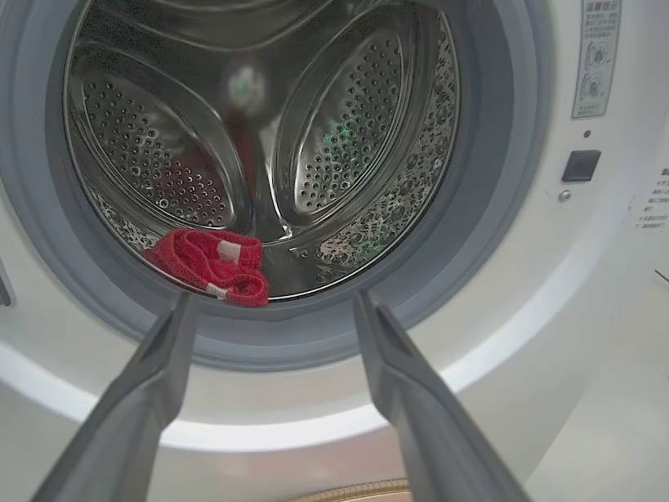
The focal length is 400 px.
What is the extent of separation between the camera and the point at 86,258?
0.728 feet

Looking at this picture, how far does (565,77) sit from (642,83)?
4.6 cm

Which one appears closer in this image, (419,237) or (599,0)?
(599,0)

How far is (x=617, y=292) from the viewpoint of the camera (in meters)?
0.32

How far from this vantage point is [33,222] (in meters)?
0.20

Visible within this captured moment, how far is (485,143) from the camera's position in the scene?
261 millimetres

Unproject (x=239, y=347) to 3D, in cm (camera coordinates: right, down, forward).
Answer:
(-6.9, 7.0, 28.9)

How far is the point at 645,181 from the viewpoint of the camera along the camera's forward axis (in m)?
0.27

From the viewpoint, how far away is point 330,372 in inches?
12.74

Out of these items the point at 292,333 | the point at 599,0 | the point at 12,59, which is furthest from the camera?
the point at 292,333

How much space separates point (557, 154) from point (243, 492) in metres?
0.35

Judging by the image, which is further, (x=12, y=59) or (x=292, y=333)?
(x=292, y=333)

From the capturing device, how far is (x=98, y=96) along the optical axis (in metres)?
0.44

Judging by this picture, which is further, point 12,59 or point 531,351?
point 531,351

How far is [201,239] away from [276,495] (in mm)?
239

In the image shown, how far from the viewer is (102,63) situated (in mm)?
423

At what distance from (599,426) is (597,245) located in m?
0.48

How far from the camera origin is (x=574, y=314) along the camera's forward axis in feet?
1.06

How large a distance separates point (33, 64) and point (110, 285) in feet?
0.44

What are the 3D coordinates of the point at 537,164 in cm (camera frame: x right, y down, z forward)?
(12.1, -5.3, 26.5)

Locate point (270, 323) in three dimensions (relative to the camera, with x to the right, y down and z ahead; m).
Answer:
(-0.049, 0.055, 0.309)

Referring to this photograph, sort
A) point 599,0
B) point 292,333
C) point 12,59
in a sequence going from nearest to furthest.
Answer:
point 12,59 < point 599,0 < point 292,333

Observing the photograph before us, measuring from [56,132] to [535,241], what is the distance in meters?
0.30
